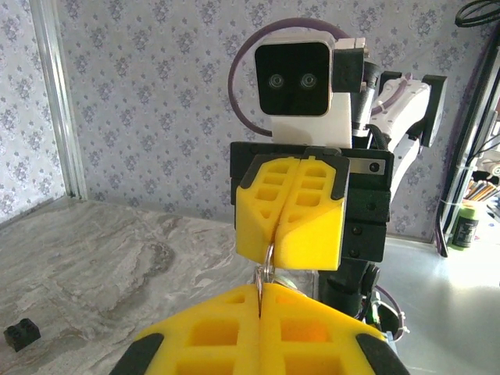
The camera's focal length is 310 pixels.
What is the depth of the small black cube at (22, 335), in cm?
45.8
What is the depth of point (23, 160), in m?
0.77
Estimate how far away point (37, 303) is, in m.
0.50
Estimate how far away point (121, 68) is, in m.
0.78
